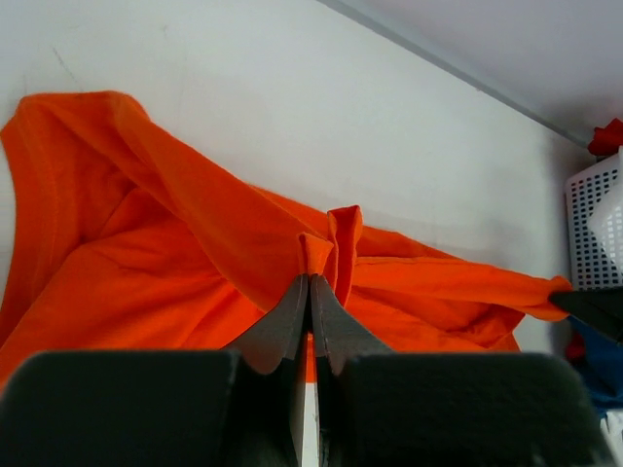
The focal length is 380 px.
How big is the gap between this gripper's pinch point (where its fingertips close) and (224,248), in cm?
7.0

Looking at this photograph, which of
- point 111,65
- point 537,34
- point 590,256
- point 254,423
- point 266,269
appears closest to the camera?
point 254,423

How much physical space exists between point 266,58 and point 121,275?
26.4 centimetres

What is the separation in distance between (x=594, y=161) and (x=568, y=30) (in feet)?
1.158

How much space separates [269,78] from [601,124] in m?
0.701

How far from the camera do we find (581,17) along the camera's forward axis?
1.623 ft

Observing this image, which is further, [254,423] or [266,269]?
[266,269]

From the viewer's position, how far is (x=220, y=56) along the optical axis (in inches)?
14.65

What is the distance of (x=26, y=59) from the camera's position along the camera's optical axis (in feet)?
0.949

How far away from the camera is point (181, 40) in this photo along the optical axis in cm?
35.4

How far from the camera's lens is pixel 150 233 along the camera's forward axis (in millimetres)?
295

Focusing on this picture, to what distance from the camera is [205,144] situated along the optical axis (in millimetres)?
353

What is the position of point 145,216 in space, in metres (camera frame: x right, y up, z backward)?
(-0.132, 0.018, -0.300)

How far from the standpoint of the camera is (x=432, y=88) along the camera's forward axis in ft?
1.765

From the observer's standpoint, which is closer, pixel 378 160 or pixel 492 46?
pixel 378 160

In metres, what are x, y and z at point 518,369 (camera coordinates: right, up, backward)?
(0.018, -0.011, -0.033)

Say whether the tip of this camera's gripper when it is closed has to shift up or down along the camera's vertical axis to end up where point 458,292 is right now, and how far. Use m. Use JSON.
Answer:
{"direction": "down", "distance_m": 0.044}

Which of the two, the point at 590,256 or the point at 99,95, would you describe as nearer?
the point at 99,95

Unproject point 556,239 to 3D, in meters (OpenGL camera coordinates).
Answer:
(0.421, 0.000, -0.655)

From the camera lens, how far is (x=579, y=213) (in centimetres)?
65.7

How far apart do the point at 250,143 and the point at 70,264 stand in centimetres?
19.2

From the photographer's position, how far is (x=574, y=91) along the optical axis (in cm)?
64.8

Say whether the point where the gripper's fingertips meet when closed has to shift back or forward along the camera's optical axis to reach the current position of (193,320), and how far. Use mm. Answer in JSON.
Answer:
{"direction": "forward", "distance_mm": 152}

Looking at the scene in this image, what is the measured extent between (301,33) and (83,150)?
27.0 cm

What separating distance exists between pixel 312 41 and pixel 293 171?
162 mm

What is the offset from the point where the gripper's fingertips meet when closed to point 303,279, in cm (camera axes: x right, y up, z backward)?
(-0.2, 0.3, 1.2)

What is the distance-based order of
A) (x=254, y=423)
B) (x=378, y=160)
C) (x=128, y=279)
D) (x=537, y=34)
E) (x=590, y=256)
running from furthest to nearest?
(x=590, y=256) > (x=537, y=34) > (x=378, y=160) > (x=128, y=279) > (x=254, y=423)
